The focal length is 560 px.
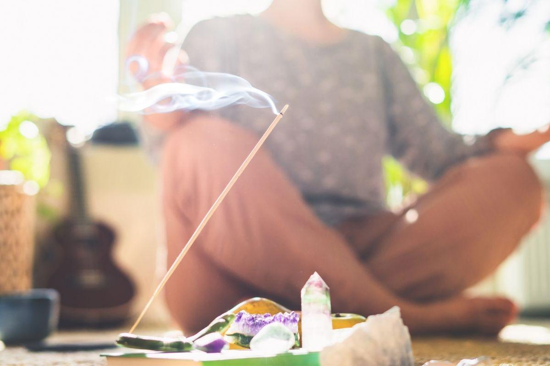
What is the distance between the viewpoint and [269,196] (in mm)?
836

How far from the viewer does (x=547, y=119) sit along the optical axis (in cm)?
152

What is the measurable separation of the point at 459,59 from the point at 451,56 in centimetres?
3

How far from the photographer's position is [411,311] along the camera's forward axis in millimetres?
1035

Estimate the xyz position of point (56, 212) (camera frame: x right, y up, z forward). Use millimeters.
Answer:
(-801, -107, 2068)

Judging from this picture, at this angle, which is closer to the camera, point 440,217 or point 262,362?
point 262,362

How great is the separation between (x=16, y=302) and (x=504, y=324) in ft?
3.41

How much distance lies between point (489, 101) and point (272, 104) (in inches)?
65.6

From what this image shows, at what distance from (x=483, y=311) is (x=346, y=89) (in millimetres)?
520

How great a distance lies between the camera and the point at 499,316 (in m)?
1.10

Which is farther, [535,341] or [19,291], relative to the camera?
[19,291]

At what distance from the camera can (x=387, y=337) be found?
1.65 ft

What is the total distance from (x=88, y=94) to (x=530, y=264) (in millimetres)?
1996

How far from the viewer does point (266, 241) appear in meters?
0.87

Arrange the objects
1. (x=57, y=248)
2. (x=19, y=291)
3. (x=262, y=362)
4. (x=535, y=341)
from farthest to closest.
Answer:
(x=57, y=248) > (x=19, y=291) > (x=535, y=341) > (x=262, y=362)

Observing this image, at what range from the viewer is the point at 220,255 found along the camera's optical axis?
0.89m

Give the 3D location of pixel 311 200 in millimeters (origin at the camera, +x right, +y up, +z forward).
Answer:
(77, -37, 1175)

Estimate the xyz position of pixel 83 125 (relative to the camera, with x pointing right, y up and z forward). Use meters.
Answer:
(-0.74, 0.22, 2.19)

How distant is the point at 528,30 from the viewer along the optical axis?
140 centimetres

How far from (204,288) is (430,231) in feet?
1.77

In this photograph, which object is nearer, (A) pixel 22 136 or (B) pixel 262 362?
(B) pixel 262 362

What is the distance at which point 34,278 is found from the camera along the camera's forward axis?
6.58 ft

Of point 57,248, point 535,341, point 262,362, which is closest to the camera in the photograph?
point 262,362
